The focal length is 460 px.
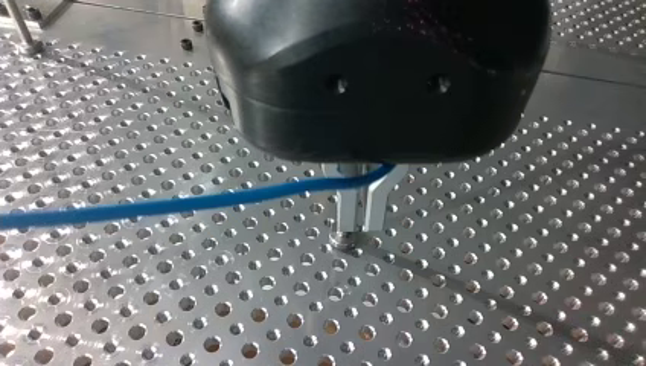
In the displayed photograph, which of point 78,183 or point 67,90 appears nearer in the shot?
point 78,183

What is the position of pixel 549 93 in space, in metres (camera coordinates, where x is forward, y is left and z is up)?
(0.409, -0.195, 0.087)

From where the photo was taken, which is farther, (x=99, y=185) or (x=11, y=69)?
(x=11, y=69)

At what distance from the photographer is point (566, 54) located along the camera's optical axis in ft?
1.484

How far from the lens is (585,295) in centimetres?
28.4

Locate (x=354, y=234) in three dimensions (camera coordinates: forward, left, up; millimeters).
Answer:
(294, -17, -26)

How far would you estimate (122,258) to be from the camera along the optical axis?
0.892 ft

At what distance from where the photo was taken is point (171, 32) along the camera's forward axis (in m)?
0.421

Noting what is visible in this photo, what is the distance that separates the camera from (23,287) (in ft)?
0.838

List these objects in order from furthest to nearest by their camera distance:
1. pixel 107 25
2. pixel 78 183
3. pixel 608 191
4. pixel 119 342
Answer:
pixel 107 25, pixel 608 191, pixel 78 183, pixel 119 342

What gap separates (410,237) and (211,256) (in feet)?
0.411

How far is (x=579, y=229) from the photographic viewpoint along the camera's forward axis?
313 millimetres

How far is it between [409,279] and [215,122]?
18.5cm

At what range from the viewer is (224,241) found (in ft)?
0.934

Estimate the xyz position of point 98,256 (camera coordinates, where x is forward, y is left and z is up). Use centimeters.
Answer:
(27.5, 13.5, -3.8)

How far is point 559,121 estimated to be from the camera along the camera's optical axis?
385mm

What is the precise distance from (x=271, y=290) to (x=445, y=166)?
0.520 ft

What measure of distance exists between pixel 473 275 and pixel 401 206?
2.50 inches

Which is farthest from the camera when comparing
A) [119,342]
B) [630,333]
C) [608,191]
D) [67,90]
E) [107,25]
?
[107,25]

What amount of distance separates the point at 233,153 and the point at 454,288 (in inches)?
6.92

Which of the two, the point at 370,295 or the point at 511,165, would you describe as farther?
the point at 511,165

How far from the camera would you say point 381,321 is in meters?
0.264

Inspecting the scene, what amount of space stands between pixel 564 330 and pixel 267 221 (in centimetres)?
18.6
